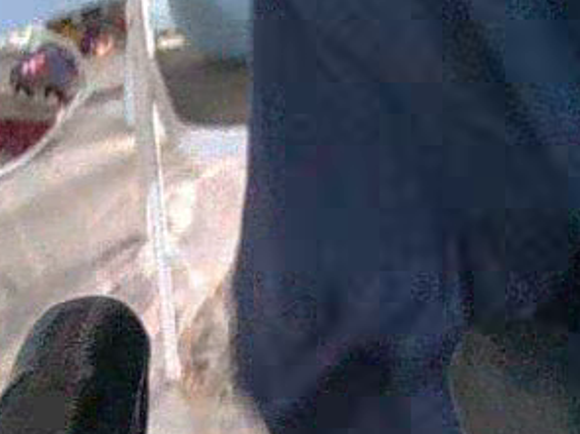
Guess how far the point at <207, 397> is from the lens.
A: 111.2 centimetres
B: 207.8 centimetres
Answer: A
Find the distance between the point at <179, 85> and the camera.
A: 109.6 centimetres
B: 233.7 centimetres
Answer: A
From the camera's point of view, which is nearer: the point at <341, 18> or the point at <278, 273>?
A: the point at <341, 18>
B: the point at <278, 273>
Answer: A
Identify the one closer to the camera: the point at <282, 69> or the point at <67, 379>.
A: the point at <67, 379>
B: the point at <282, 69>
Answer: A
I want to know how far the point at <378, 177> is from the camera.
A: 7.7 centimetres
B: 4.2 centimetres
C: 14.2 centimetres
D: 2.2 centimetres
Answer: C
